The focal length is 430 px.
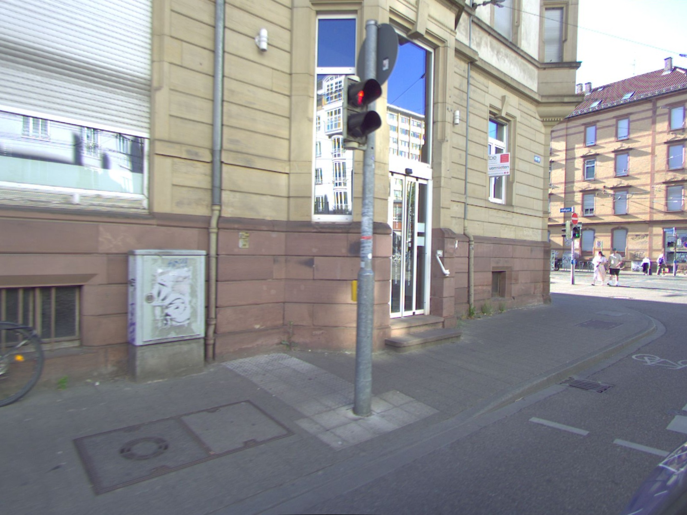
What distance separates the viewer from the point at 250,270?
556cm

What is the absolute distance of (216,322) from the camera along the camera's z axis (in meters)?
5.25

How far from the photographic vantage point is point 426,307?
724 cm

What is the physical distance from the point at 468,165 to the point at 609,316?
4.83 m

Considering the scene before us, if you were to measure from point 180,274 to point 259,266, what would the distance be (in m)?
1.23

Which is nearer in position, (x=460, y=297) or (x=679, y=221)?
(x=460, y=297)

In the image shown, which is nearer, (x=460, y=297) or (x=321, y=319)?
(x=321, y=319)

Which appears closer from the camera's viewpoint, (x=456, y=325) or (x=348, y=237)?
(x=348, y=237)

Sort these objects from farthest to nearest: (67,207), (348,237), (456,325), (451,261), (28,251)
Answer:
(456,325) → (451,261) → (348,237) → (67,207) → (28,251)

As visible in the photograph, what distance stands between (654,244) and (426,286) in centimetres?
4557

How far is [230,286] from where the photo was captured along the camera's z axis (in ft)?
17.7

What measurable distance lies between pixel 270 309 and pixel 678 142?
49.2 meters

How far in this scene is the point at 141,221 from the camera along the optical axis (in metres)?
4.81

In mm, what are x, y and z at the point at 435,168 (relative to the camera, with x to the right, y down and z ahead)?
(1537, -1445, 7192)

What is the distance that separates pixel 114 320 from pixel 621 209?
169ft

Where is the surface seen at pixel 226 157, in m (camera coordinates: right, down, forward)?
(-1.48, -1.22, 5.36)

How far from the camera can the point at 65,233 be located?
422cm

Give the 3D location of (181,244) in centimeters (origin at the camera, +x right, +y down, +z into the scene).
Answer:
(-194, -15, 505)

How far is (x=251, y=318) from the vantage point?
5.61 metres

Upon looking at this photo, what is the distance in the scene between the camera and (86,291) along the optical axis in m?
4.45

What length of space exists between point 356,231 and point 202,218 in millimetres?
2050

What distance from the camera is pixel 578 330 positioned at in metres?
8.25

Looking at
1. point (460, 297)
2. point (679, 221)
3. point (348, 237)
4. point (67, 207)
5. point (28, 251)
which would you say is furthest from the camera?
point (679, 221)
